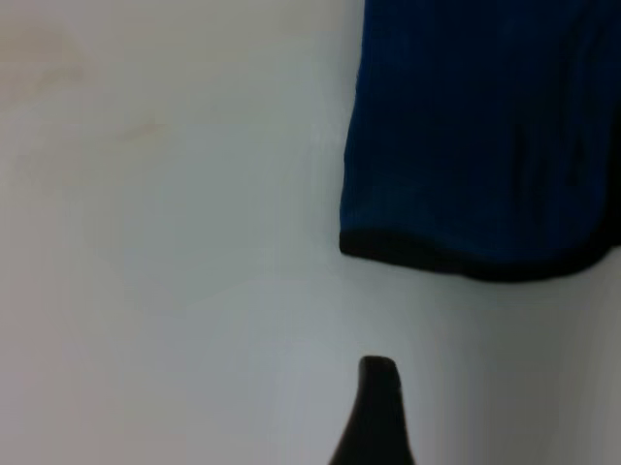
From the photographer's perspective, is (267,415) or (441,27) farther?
(267,415)

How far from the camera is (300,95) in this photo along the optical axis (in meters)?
0.231

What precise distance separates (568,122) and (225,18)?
5.24 inches

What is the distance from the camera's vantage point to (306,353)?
245 mm

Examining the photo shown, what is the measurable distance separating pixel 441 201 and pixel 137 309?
0.131 metres

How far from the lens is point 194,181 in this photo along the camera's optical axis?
0.782 ft

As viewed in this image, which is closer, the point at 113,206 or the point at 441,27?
the point at 441,27

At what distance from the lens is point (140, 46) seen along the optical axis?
9.19 inches

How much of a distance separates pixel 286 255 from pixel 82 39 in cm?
11.7

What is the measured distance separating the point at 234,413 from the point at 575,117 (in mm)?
177

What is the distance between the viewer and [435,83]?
21.5cm

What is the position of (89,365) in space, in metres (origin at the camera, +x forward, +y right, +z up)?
(0.253, -0.092, -0.055)

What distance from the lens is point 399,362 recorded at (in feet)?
0.793

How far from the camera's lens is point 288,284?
0.241 meters

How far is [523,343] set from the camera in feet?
0.777

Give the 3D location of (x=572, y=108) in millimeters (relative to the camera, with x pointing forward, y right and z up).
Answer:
(212, 95, 46)

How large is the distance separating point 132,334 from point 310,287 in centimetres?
7.8

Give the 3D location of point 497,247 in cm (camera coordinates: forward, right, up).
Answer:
(22.1, 7.1, -0.4)

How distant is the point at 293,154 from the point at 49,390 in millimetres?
146

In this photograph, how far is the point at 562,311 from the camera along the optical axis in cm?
23.4
